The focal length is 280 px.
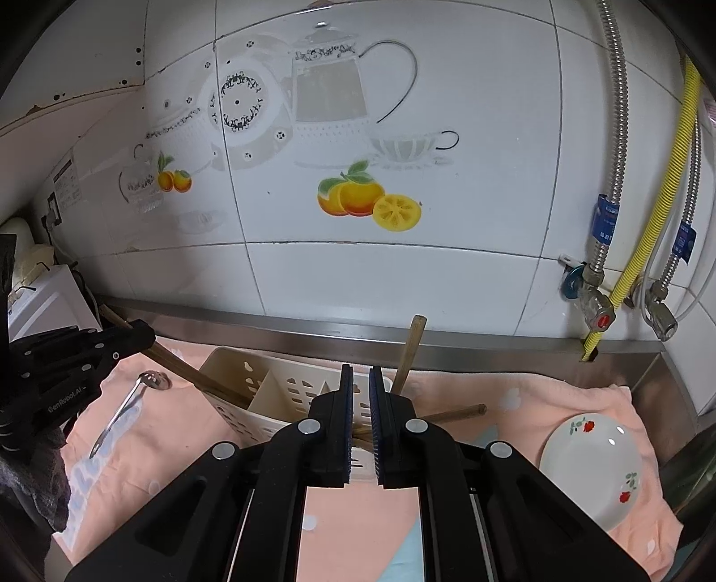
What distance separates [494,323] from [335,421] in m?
0.28

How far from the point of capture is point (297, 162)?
0.24 metres

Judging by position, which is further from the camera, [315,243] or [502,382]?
[502,382]

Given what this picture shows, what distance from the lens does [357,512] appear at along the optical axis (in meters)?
0.25

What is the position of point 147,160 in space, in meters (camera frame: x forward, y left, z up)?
(0.249, 0.279, 0.192)

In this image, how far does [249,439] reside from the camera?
290mm

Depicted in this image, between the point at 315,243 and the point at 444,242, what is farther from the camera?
the point at 315,243

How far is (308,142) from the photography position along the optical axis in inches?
8.76

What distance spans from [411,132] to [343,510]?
398 millimetres

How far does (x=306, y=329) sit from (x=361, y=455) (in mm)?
173

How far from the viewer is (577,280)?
22.8cm

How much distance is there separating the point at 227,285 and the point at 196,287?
67 mm

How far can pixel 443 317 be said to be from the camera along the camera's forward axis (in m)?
0.32

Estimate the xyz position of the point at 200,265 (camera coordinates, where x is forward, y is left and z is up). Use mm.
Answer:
(342, 222, 55)

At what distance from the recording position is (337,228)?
0.27 m

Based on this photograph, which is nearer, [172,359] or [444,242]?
[172,359]

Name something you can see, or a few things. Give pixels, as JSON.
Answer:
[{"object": "flowered white saucer", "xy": [591, 457]}]

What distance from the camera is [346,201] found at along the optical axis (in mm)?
254
